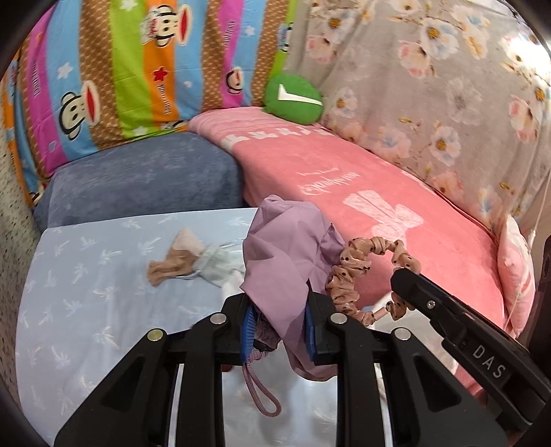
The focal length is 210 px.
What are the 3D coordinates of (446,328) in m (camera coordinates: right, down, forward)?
(0.080, 0.050, 0.069)

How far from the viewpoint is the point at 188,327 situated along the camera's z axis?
0.902 feet

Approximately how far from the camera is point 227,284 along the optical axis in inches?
12.63

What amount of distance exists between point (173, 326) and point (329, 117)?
48.25 inches

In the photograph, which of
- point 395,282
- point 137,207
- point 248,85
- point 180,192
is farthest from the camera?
point 248,85

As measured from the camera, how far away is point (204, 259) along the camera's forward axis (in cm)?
35.8

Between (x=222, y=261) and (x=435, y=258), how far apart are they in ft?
1.783

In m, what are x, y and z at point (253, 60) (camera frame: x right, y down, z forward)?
(-0.137, -0.845, 0.843)

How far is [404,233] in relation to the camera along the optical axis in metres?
0.515

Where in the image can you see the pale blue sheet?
(86, 275)

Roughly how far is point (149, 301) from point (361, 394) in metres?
0.350

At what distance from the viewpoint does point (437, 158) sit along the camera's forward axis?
751mm

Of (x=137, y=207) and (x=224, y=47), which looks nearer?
(x=137, y=207)

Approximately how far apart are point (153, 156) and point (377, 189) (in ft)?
2.697

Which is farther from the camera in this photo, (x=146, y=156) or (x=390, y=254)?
(x=146, y=156)

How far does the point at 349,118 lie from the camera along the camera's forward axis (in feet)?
3.322

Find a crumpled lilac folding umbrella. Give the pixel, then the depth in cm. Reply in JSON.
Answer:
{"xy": [285, 248], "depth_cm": 10.9}

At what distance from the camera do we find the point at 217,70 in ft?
2.466

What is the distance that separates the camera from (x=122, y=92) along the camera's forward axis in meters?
0.512
